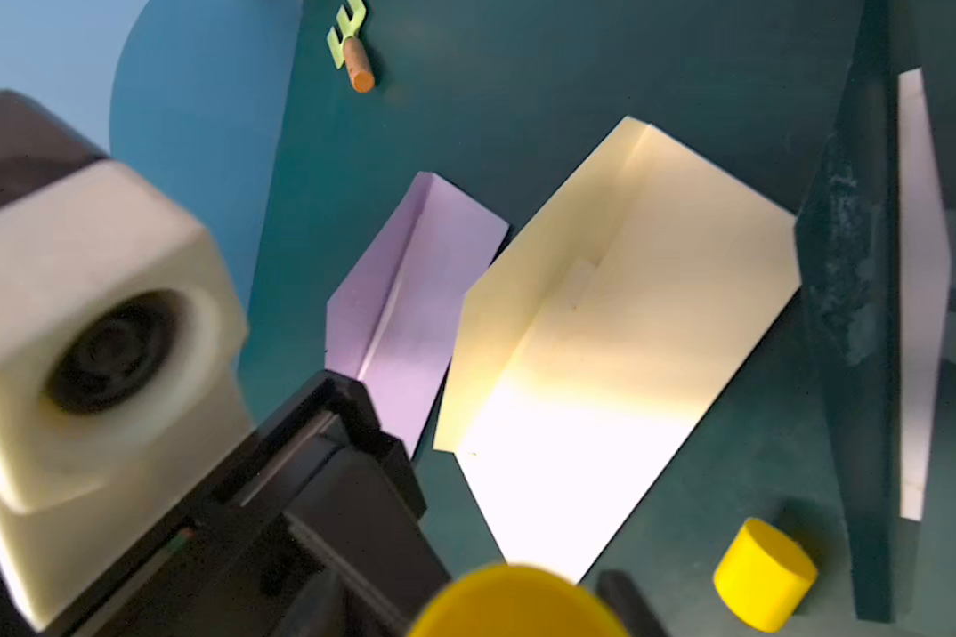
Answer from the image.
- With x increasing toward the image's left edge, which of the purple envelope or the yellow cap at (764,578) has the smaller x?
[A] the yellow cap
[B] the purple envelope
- A
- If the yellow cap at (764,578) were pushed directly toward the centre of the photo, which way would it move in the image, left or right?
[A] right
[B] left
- B
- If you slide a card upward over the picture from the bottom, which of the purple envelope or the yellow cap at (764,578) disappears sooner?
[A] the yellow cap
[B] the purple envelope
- A
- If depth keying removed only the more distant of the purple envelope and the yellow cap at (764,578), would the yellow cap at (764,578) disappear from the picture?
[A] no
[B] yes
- A
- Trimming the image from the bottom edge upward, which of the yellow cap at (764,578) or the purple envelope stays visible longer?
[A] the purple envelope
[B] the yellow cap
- A
